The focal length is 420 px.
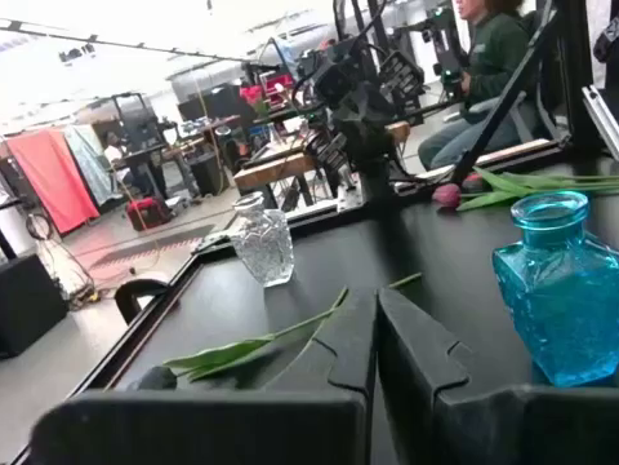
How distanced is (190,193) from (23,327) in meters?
2.889

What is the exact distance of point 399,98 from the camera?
1.849 ft

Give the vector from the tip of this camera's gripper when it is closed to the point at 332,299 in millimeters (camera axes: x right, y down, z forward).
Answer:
(10, 62, 408)

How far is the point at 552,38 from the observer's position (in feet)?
2.088

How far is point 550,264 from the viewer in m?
0.246

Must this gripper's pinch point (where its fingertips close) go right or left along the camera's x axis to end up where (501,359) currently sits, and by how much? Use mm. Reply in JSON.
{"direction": "right", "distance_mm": 136}

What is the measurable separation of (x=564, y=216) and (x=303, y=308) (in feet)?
1.110

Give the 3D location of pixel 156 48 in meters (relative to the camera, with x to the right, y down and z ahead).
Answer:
(-1.786, -2.163, 5.052)

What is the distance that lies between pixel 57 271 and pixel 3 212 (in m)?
0.672

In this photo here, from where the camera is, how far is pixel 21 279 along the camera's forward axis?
125.43 inches

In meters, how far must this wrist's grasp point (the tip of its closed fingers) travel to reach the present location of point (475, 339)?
0.289

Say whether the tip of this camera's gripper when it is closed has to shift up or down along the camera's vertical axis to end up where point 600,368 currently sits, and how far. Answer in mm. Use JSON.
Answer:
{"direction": "down", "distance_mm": 73}

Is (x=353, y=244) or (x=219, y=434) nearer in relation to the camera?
(x=219, y=434)

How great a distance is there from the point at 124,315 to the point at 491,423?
74.6 centimetres

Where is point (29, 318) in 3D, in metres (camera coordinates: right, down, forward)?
(-2.039, 0.627, 3.179)

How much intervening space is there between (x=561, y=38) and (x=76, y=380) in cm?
277.7

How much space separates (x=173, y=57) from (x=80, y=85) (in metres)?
1.146

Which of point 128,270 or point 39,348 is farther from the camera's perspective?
point 128,270

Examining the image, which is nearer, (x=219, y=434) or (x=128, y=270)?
(x=219, y=434)

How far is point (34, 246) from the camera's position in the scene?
3.998 meters

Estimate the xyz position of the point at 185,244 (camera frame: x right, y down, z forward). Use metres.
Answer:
(-1.228, 0.123, 4.261)

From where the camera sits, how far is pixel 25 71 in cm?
487.2

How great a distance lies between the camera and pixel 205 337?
53.7 centimetres

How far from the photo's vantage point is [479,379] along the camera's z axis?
0.195ft

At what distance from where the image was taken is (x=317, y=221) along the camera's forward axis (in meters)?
0.774

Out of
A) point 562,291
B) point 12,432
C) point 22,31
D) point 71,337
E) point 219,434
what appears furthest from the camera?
point 22,31

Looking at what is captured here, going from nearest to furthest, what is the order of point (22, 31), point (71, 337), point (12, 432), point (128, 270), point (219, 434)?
point (219, 434) → point (12, 432) → point (71, 337) → point (128, 270) → point (22, 31)
